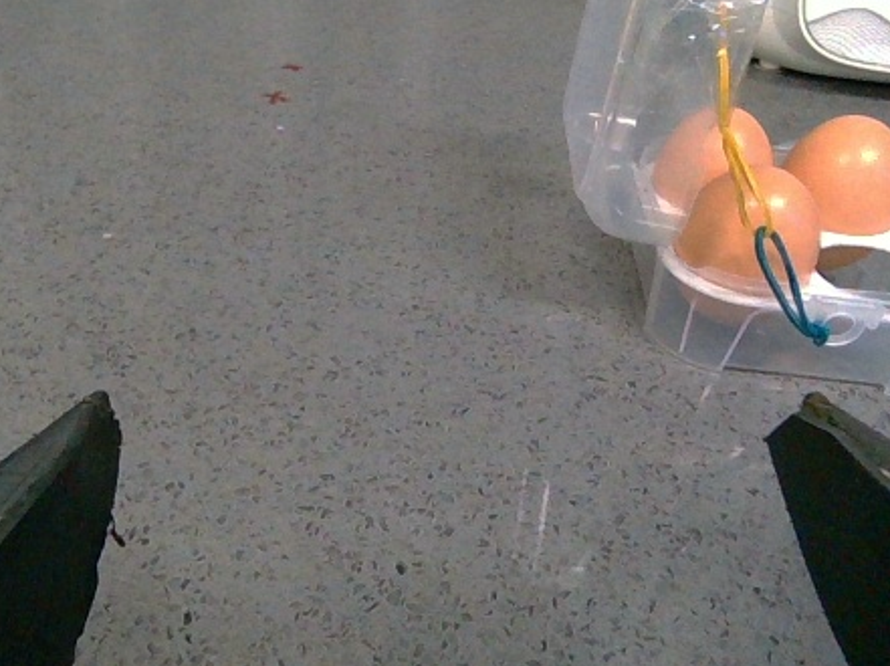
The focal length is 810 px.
depth reading for the egg at (x=691, y=160) (centimetres)	26.8
lateral correction for the egg at (x=691, y=160)	right
